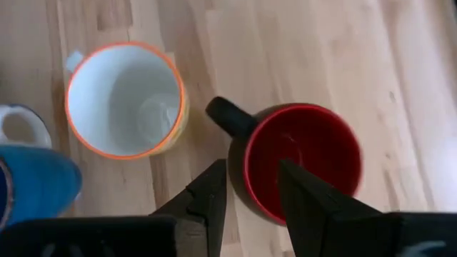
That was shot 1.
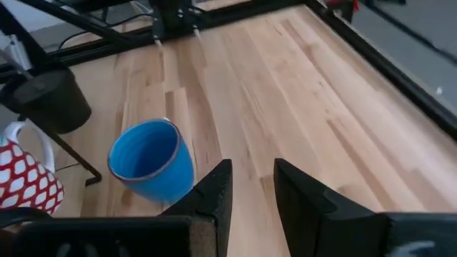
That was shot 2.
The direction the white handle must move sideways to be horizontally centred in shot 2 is right.
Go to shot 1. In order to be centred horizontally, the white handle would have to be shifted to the right.
